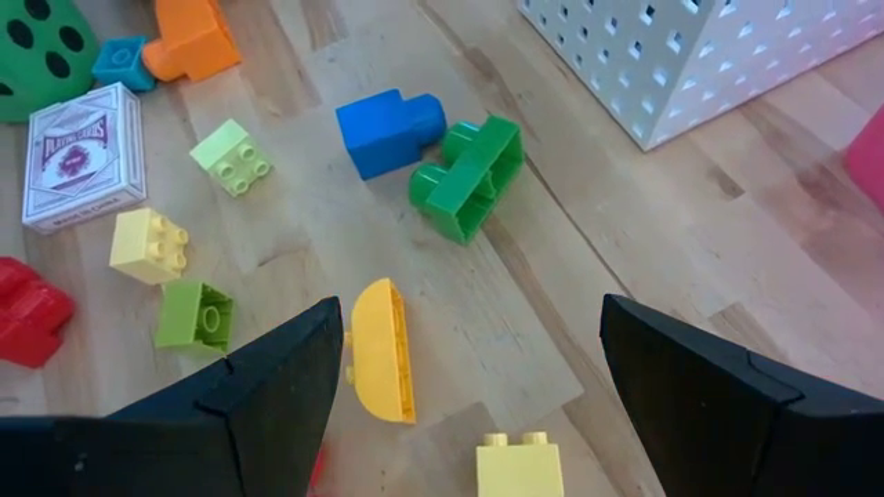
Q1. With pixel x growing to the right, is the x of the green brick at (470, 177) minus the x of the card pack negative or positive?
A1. positive

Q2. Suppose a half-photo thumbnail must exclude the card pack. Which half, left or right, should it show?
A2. right

